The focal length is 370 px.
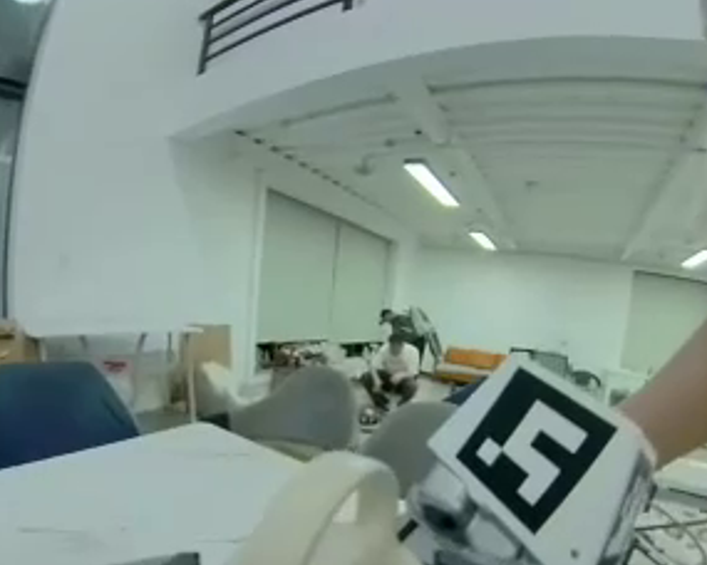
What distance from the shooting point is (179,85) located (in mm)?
3108

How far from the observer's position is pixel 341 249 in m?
5.405

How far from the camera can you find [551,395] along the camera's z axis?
14.0 cm

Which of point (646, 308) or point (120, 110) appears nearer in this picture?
point (120, 110)

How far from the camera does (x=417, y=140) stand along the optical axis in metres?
3.516

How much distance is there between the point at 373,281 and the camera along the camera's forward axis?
6.131 meters

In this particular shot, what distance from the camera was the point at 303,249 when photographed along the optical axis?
4.737 meters

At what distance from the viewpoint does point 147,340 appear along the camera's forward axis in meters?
2.622

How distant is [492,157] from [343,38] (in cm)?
198.1

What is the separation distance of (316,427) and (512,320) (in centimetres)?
518.5

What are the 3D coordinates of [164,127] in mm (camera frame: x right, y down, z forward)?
(-1582, -1402, 3019)

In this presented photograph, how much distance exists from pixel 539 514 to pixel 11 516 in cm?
48.8

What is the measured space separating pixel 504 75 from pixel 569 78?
417mm

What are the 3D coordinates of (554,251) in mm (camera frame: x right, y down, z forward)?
(3036, -560, 5469)

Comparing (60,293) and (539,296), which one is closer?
(60,293)

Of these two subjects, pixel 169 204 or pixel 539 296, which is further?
pixel 539 296

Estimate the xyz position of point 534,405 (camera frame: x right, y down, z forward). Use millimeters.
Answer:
(77, 48, 143)

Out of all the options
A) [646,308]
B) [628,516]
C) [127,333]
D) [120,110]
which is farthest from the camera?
[646,308]

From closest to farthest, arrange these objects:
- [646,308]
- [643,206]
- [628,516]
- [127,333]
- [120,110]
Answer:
[628,516] < [127,333] < [120,110] < [643,206] < [646,308]

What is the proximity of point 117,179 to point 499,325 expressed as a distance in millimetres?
5319

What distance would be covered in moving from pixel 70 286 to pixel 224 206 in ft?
5.418

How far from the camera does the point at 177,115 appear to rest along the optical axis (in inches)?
119.36

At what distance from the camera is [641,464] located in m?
0.112
